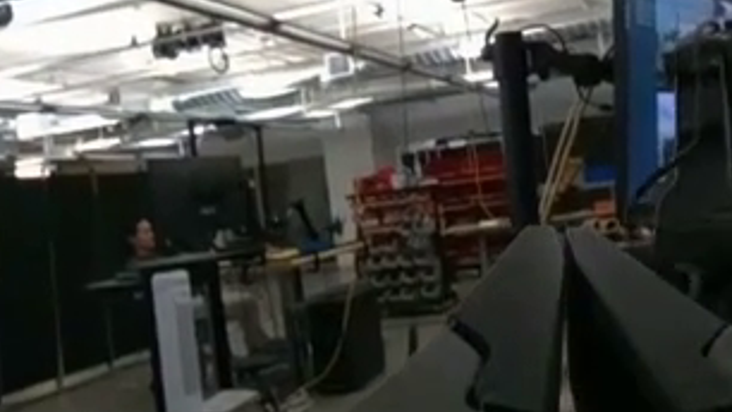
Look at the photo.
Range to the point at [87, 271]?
4938 mm

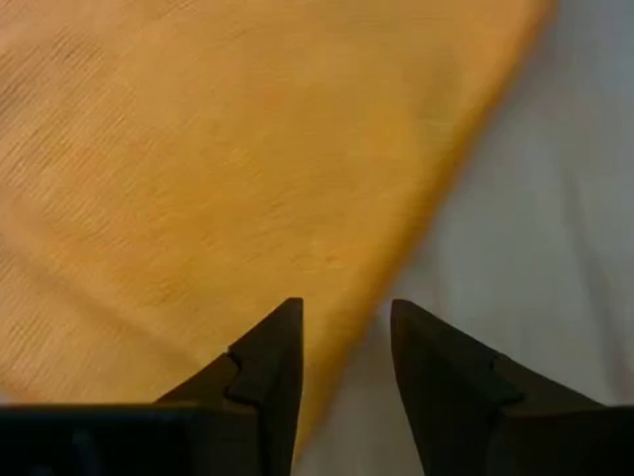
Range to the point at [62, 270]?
130 mm

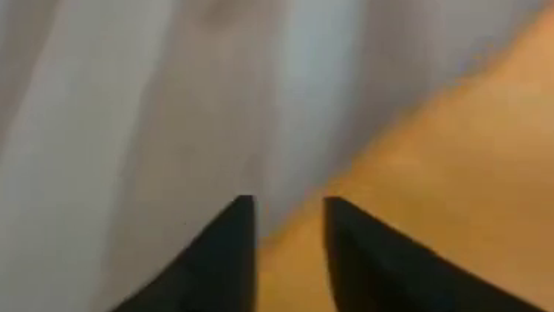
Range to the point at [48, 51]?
173 mm

